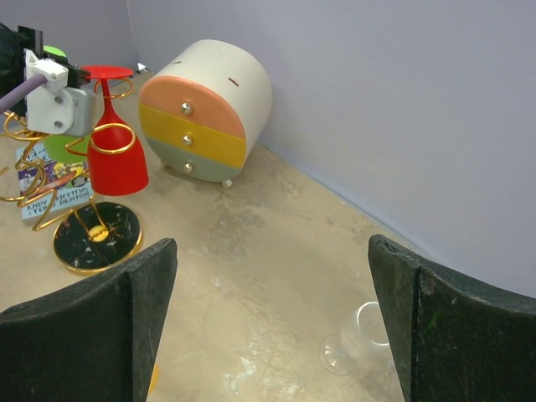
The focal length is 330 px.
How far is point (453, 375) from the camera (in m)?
0.081
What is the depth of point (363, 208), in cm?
78.1
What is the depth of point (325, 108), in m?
0.696
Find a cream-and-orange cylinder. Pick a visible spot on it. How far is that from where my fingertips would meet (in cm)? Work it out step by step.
Where the fingertips would meet: at (271, 240), depth: about 15.0 cm
Cream-and-orange cylinder: at (205, 106), depth: about 57.9 cm
Forward = object depth - fingertip depth = 57.9 - 15.0 = 42.9 cm
Right of the fingertips: about -11.9 cm
Down from the fingertips: about -19.0 cm
Distance = sqrt(forward^2 + right^2 + down^2) = sqrt(42.9^2 + (-11.9)^2 + (-19.0)^2) = 48.4 cm
